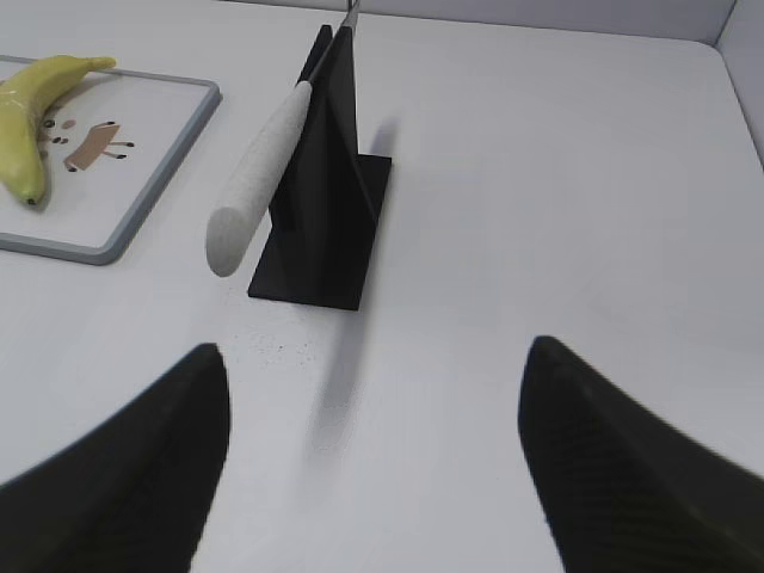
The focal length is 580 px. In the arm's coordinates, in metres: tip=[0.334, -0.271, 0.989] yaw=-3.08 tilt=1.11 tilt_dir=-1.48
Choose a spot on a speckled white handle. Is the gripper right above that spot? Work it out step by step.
Speckled white handle: pixel (253, 184)
Where the gripper would land: below the picture
Gap right in the picture ≈ -0.059 m
Gap up in the picture ≈ 0.142 m
Picture right, in the arm's axes = (cos(yaw), sin(yaw)) = (cos(-3.08), sin(-3.08)) = (-0.998, -0.062)
Picture up, in the arm's axes = (-sin(yaw), cos(yaw)) = (0.062, -0.998)
Move = gap right × picture right + gap up × picture up = -0.059 × (-0.998, -0.062) + 0.142 × (0.062, -0.998) = (0.068, -0.138) m
Target = tip + move = (0.334, -0.271) + (0.068, -0.138) = (0.402, -0.409) m
Length of the move = √(0.068² + (-0.138)²) = 0.154 m
Lined up (within 0.02 m)? 0.154 ≥ 0.02, so no
